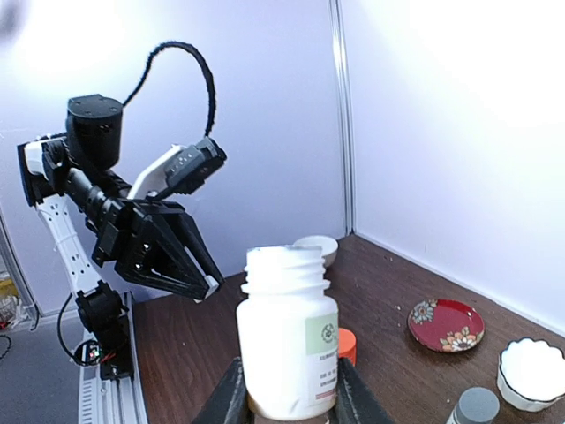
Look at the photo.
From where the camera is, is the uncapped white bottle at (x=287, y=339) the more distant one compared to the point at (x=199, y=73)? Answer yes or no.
No.
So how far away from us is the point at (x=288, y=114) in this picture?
That's 82.2 cm.
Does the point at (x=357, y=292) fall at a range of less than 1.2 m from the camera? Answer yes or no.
Yes.
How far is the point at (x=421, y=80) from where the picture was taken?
Around 63.7 cm.
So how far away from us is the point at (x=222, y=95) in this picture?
Somewhere near 71.6 cm.
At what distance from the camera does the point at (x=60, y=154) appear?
Close to 26.9 cm.
